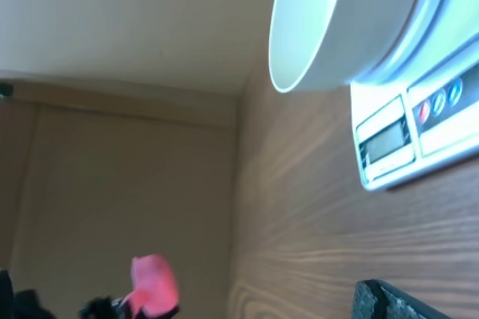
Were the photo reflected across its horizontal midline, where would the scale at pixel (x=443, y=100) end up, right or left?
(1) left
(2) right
2
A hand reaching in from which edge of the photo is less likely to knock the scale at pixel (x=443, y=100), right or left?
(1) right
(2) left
2
